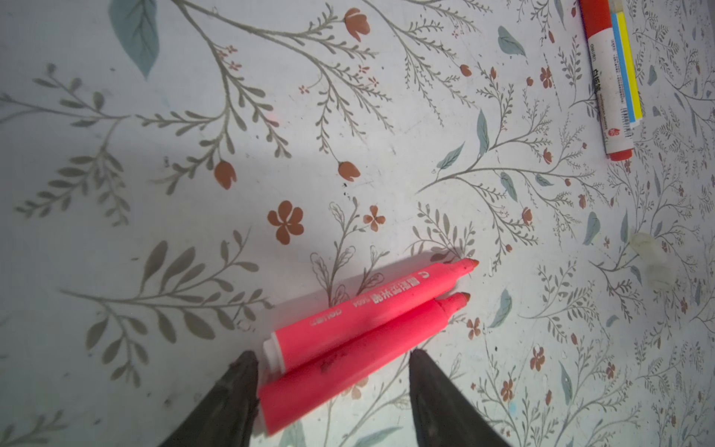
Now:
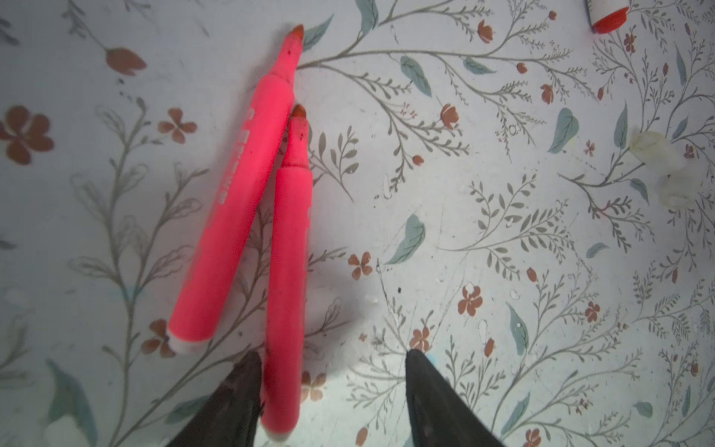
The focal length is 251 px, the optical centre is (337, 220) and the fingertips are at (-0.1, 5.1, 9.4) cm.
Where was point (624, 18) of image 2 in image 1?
[630, 154]
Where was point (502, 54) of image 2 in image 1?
[557, 172]
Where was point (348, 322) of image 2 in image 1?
[465, 374]
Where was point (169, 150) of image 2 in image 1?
[368, 236]
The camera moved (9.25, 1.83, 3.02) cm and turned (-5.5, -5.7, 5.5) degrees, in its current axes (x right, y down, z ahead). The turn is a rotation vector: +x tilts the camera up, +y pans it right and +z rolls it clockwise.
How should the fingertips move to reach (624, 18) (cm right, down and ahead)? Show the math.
Match in image 1: (630, 154)
Lens distortion: small
With the camera's turn undone = (630, 154) rotated by (5.5, 5.7, -5.5) degrees = (700, 81)
Parallax in x = 700 − 624 = 76 px
Pixels from centre = 700 − 337 = 363 px
Depth = (focal length × move right − pixels from centre × move ahead) / parallax = (251 × 9.25 − 363 × 3.02) / 76 = (2321.75 − 1096.26) / 76 = 1225.49 / 76 = 16.1 cm
Right of the camera ≈ 18.5 cm
Down from the camera ≈ -12.1 cm
From the fingertips = (right, down, depth) − fingertips = (18.5, -12.1, 16.1) − (-0.1, 5.1, 9.4) = (18.6, -17.2, 6.7) cm
Between the fingers? no
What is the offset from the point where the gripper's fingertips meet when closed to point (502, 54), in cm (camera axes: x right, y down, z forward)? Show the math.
Match in image 1: (557, 172)
Lens distortion: small
With the camera's turn undone = (557, 172) rotated by (5.5, 5.7, -5.5) degrees = (605, 115)
Parallax in x = 605 − 502 = 103 px
Pixels from centre = 605 − 337 = 268 px
Depth = (focal length × move right − pixels from centre × move ahead) / parallax = (251 × 9.25 − 268 × 3.02) / 103 = (2321.75 − 809.36) / 103 = 1512.39 / 103 = 14.7 cm
Right of the camera ≈ 9.8 cm
Down from the camera ≈ -9.1 cm
From the fingertips = (right, down, depth) − fingertips = (9.8, -9.1, 14.7) − (-0.1, 5.1, 9.4) = (9.9, -14.2, 5.3) cm
Between the fingers? no
